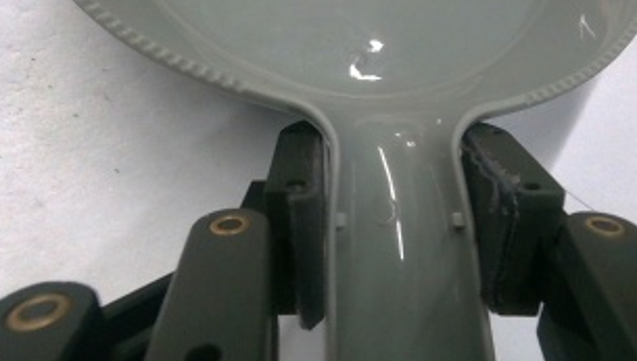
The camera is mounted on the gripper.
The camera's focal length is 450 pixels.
Tell me if pixel column 205, row 193 is nearer to the camera than 6 cm.

no

Tell me the distance between the camera and pixel column 437, row 46.

It's 13 cm away.

How far is pixel column 575, row 122 from where the picture was taken?

I'd say 14 cm.

If I'm looking through this camera, how far away is pixel column 305, row 289?

The camera is 9 cm from pixel column 305, row 289.

Range to pixel column 569, row 291?

7 cm from the camera.

